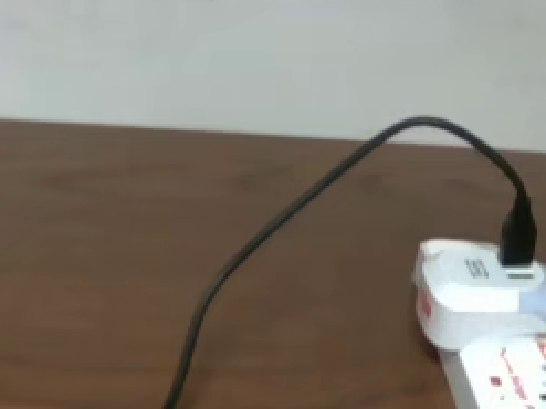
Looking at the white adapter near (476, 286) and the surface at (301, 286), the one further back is the surface at (301, 286).
